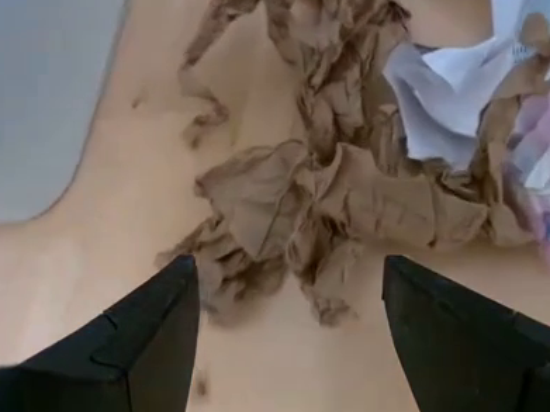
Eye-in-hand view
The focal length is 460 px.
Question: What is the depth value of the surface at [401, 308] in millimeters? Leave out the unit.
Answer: 94

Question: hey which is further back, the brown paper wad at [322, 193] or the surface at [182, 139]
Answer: surface at [182, 139]

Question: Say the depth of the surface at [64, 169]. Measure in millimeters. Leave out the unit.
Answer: 215

